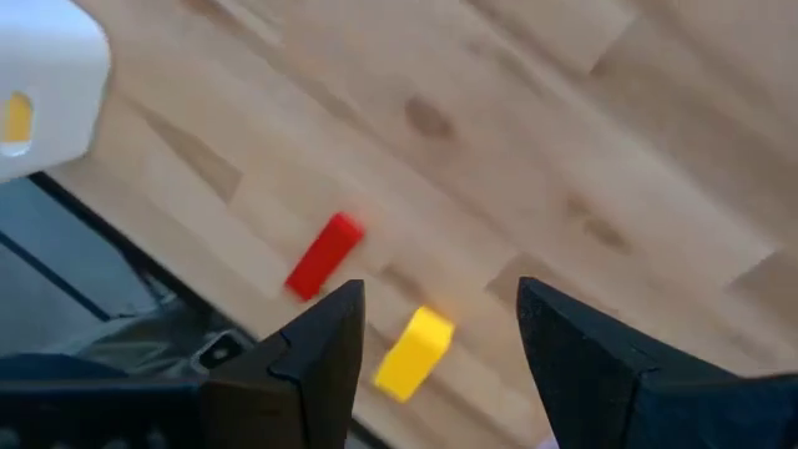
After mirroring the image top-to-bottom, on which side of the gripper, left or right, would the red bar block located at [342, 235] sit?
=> Left
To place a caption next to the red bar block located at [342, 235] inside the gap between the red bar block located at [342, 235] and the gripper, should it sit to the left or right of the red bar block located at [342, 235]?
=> Right
